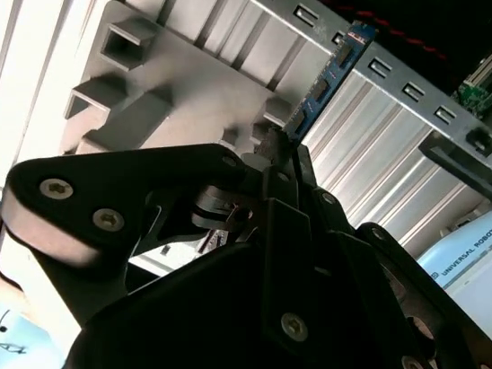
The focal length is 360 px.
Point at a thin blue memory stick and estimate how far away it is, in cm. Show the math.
Pixel: (361, 34)
Endpoints: (289, 137), (367, 25)
Apparent span = √((367 - 289)² + (137 - 25)²) = 136 px
Physical span ≈ 5.6 cm
Distance = focal length · physical span / apparent span = 360 · 5.6 / 136 = 14.8 cm
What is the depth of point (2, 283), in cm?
8.6
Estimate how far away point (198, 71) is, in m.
0.340
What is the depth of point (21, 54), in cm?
34.3
